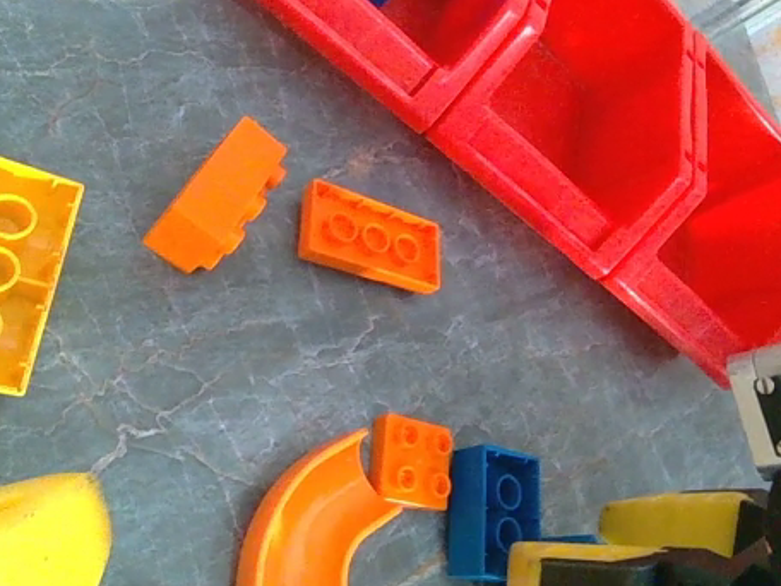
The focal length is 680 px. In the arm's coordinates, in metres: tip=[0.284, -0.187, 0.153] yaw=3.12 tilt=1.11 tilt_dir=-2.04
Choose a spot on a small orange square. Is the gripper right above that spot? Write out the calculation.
Small orange square: at (410, 449)
Going straight down, the gripper lands at: (109, 555)
Gap right in the picture ≈ 0.099 m
Gap up in the picture ≈ 0.041 m
Picture right, in the arm's axes = (cos(yaw), sin(yaw)) = (cos(3.12), sin(3.12)) = (-1.000, 0.022)
Picture up, in the arm's axes = (-sin(yaw), cos(yaw)) = (-0.022, -1.000)
Move = gap right × picture right + gap up × picture up = 0.099 × (-1.000, 0.022) + 0.041 × (-0.022, -1.000) = (-0.100, -0.039) m
New position = tip + move = (0.284, -0.187) + (-0.100, -0.039) = (0.184, -0.226) m
Distance to move = √((-0.100)² + (-0.039)²) = 0.107 m
Lined up (within 0.02 m)? 0.107 ≥ 0.02, so no
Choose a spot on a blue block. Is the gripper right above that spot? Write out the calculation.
Blue block: at (494, 509)
Going straight down, the gripper lands at: (109, 555)
Gap right in the picture ≈ 0.134 m
Gap up in the picture ≈ 0.022 m
Picture right, in the arm's axes = (cos(yaw), sin(yaw)) = (cos(3.12), sin(3.12)) = (-1.000, 0.022)
Picture up, in the arm's axes = (-sin(yaw), cos(yaw)) = (-0.022, -1.000)
Move = gap right × picture right + gap up × picture up = 0.134 × (-1.000, 0.022) + 0.022 × (-0.022, -1.000) = (-0.134, -0.019) m
New position = tip + move = (0.284, -0.187) + (-0.134, -0.019) = (0.150, -0.206) m
Distance to move = √((-0.134)² + (-0.019)²) = 0.135 m
Lined up (within 0.02 m)? 0.135 ≥ 0.02, so no
